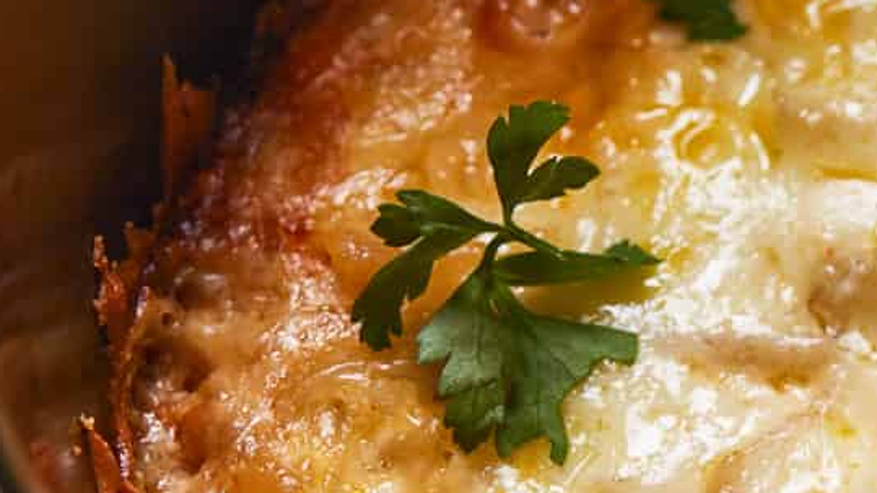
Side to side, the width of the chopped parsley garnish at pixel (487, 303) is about 3.4 cm.
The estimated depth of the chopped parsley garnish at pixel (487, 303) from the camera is 55.2 cm.
